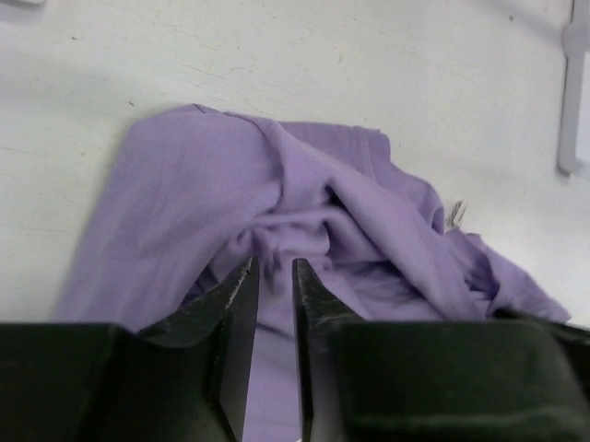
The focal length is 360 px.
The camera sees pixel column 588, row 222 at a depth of 0.45 m.
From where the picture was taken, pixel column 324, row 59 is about 0.29 m away.
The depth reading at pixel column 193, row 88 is 0.24 m.
